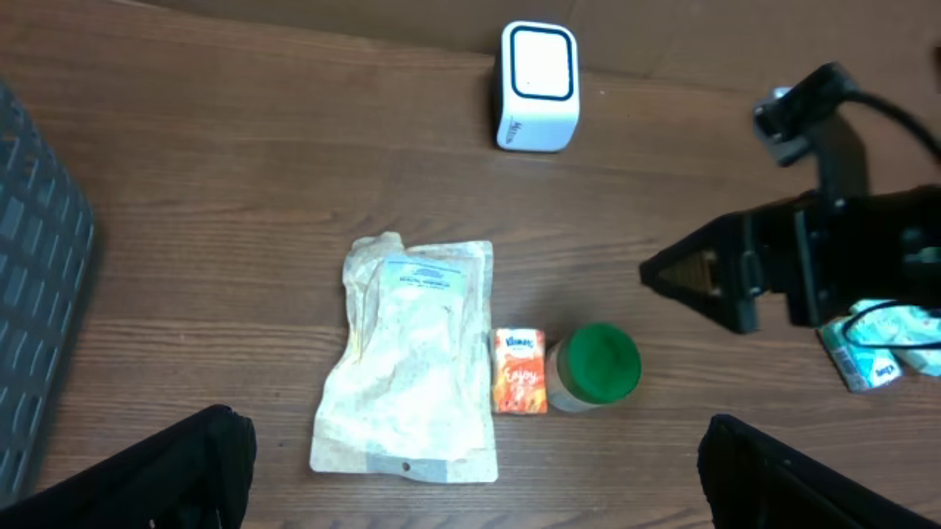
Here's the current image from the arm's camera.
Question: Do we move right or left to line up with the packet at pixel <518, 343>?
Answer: Right for the packet at pixel <518, 343>.

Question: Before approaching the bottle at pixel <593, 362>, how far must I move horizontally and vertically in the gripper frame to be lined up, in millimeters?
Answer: It's 100 mm right and 172 mm down.

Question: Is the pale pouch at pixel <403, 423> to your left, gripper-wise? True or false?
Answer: true

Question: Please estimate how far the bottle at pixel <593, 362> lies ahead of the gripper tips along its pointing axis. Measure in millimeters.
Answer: About 248 mm.

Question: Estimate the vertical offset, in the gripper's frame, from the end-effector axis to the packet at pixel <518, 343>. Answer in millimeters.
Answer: Shift 186 mm down.

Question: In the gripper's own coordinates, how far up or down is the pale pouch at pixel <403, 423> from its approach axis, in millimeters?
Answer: You'd move 225 mm down.

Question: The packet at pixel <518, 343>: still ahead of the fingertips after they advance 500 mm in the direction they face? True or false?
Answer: false

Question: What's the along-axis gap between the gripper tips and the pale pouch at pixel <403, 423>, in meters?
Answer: I'd say 0.232 m.

